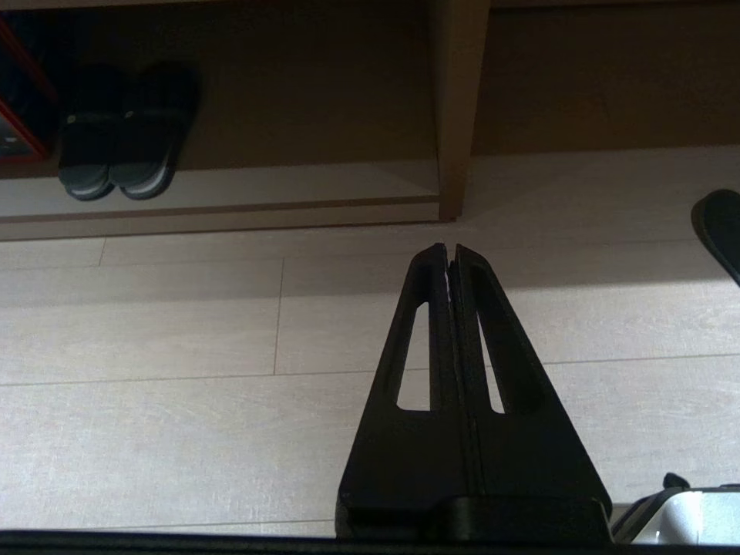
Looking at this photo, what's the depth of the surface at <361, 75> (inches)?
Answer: About 35.3in.
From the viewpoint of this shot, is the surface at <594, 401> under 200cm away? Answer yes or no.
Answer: Yes.
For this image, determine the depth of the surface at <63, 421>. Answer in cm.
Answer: About 74.8cm.
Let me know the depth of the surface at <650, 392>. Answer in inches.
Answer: About 27.1in.
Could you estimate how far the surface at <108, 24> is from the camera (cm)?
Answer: About 100.4cm.
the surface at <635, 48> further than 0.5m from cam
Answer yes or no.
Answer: Yes.
